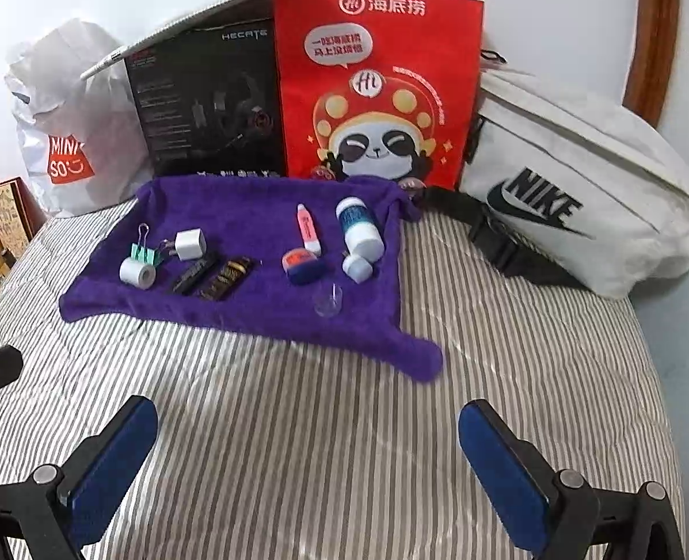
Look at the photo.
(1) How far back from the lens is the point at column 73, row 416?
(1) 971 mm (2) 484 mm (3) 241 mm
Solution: 3
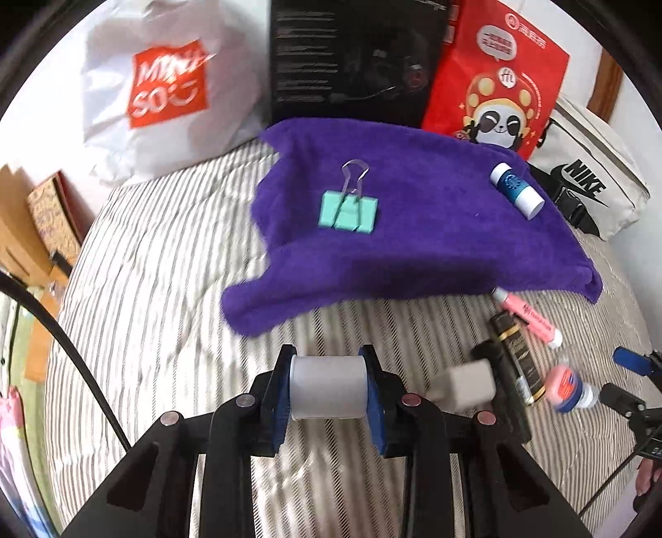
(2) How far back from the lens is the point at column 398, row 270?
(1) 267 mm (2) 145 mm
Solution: 2
